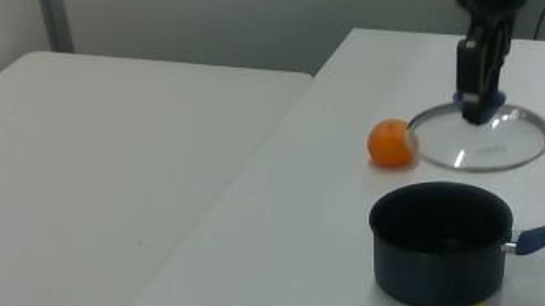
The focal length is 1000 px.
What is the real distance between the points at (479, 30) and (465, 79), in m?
0.058
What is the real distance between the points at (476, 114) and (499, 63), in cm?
7.3
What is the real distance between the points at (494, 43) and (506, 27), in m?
0.031
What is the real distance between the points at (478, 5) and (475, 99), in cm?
10.4
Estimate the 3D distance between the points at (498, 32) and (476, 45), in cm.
4.7
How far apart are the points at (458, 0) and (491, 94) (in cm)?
14.1
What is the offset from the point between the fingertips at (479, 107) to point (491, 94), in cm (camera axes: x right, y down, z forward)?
1.6, -1.8, 1.6
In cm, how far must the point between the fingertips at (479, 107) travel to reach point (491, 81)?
3.5
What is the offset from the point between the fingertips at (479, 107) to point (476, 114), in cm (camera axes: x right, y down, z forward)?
-1.0, 1.4, -3.4
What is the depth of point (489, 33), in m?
1.067
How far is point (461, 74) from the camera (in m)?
1.077
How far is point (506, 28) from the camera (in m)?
1.096
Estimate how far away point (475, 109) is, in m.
1.113
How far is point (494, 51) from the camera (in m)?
1.082
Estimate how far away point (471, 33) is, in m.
1.065
